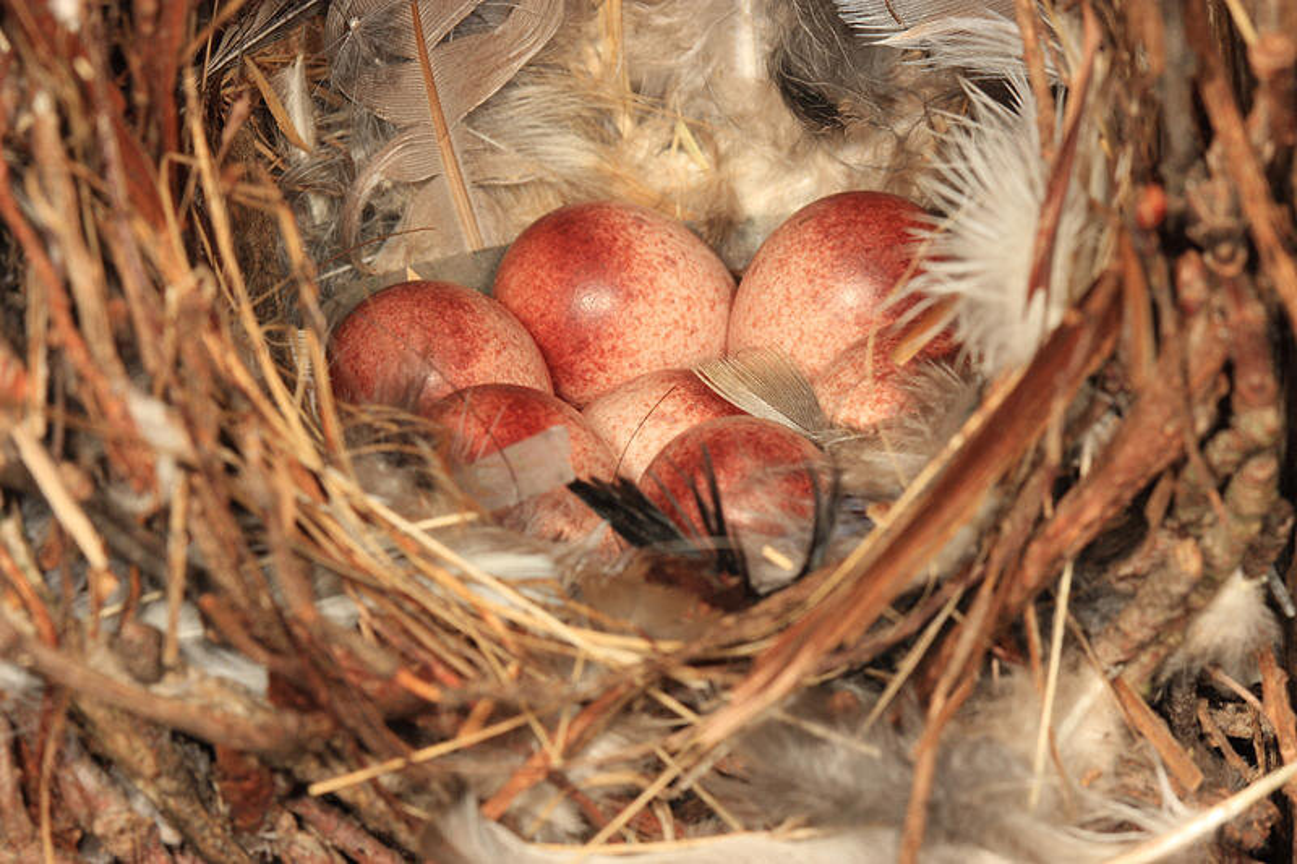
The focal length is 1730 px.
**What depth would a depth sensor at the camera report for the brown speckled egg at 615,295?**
Approx. 0.109 m

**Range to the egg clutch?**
Approx. 0.109 m

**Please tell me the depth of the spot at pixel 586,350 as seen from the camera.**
Approx. 0.110 m

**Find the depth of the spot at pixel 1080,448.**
Approx. 0.079 m

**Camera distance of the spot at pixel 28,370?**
Approx. 0.075 m

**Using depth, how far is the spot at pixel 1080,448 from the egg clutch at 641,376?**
Approx. 0.037 m

